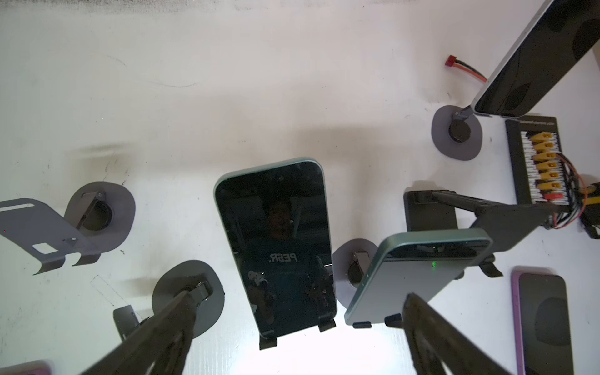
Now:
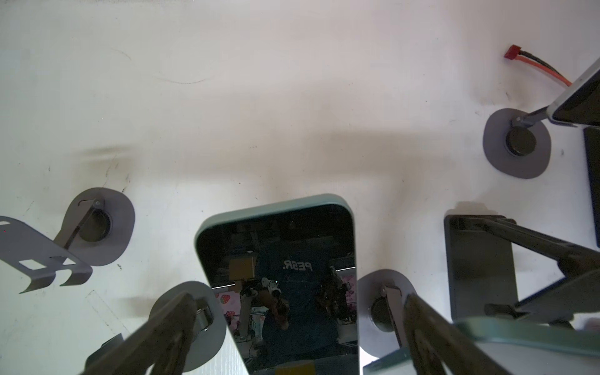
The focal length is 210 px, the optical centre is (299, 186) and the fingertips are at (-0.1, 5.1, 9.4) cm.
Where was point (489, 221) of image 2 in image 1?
[436, 193]
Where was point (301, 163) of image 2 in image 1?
[284, 154]
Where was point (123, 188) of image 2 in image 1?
[123, 182]
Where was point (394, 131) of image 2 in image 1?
[361, 125]
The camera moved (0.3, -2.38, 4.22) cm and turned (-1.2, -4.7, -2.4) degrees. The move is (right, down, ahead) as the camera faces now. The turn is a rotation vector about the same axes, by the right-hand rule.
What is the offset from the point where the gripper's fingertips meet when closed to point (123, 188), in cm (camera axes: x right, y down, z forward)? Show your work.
Match in image 1: (123, 182)
Lens distortion: small
Corrected for the turn = (123, 182) rotated by (1.2, 4.7, 2.4) degrees = (151, 171)
Shift in x = 151 - 123 = 28 px
Pixels from centre = 151 - 299 = -148 px
Depth = (focal length * move right - pixels from centre * move ahead) / shift = (210 * 0.3 - (-148) * 4.22) / 28 = (63 - (-624.56)) / 28 = 687.56 / 28 = 24.6 cm
Right of the camera = (x - centre x) * depth / focal length = (123 - 299) * 24.6 / 210 = -20.6 cm
Down from the camera = (y - centre y) * depth / focal length = (188 - 186) * 24.6 / 210 = 0.2 cm
Offset = (right, down, depth) - fingertips = (-20.6, 0.2, 24.6) - (-0.1, 5.1, 9.4) = (-20.5, -4.9, 15.2) cm
Would the fingertips close on that exact spot? no
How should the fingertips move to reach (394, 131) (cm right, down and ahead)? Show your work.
Match in image 1: (361, 125)
Lens distortion: small
Corrected for the turn = (361, 125) rotated by (1.2, 4.7, 2.4) degrees = (383, 121)
Shift in x = 383 - 394 = -11 px
Pixels from centre = 383 - 299 = 84 px
Depth = (focal length * move right - pixels from centre * move ahead) / shift = (210 * 0.3 - 84 * 4.22) / (-11) = (63 - 354.48) / (-11) = -291.48 / (-11) = 26.5 cm
Right of the camera: about 12.1 cm
Down from the camera: about -6.5 cm
Offset = (right, down, depth) - fingertips = (12.1, -6.5, 26.5) - (-0.1, 5.1, 9.4) = (12.2, -11.6, 17.1) cm
Would the fingertips close on that exact spot? no
